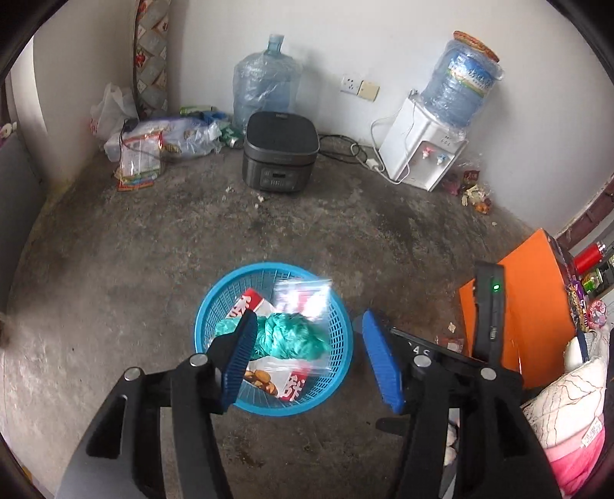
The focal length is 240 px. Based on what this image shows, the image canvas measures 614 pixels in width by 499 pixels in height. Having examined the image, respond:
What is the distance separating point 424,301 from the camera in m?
0.718

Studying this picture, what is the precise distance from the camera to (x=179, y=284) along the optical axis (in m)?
0.552

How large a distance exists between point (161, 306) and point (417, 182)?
1.174 metres

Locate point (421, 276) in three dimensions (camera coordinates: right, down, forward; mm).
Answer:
(405, 63, 769)

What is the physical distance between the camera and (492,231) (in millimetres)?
1107

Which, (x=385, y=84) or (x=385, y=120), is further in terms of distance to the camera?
(x=385, y=120)

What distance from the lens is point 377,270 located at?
73.3cm

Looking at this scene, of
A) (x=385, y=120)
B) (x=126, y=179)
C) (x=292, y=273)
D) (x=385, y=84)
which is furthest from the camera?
(x=385, y=120)

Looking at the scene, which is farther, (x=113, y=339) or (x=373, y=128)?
(x=373, y=128)

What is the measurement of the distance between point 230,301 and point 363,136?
1.084 meters

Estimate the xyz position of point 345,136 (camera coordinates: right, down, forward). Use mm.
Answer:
(200, -634, 1107)

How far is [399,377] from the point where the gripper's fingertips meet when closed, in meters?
0.069

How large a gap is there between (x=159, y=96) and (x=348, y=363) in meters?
1.286

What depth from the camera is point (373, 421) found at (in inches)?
19.13

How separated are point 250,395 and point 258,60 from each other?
38.65 inches

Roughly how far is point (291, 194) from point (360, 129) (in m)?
0.606

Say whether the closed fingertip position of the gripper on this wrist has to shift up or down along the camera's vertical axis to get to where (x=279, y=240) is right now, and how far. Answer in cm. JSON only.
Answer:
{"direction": "up", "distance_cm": 8.7}

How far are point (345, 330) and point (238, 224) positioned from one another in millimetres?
470

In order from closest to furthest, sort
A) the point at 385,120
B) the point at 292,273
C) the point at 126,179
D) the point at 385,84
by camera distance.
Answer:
the point at 292,273, the point at 126,179, the point at 385,84, the point at 385,120

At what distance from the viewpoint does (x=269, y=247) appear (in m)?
0.677

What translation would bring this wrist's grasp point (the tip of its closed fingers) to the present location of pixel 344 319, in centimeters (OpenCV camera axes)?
(6.2, 6.6, 25.1)

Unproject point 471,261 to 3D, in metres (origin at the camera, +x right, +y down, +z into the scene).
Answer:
(0.758, 0.013, 0.900)

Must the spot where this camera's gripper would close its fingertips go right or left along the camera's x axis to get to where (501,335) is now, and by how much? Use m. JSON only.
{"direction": "right", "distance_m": 0.140}

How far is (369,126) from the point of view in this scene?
1.038 meters

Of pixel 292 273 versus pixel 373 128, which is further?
pixel 373 128

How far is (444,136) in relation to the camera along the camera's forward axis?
76.8cm

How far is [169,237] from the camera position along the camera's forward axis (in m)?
0.608
